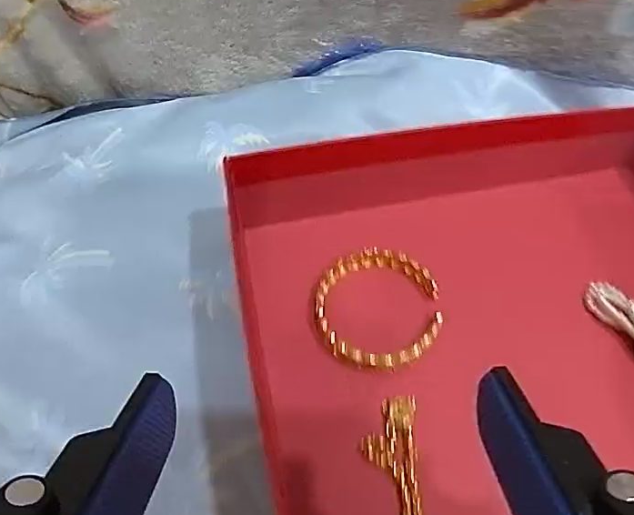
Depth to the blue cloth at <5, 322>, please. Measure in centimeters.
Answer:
About 24.6 cm.
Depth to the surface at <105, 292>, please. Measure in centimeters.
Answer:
About 26.4 cm.
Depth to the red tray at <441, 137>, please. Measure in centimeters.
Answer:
About 26.3 cm.
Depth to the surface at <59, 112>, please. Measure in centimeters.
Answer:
About 36.1 cm.
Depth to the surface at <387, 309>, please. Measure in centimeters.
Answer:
About 25.3 cm.
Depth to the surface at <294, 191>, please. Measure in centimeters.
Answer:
About 26.9 cm.
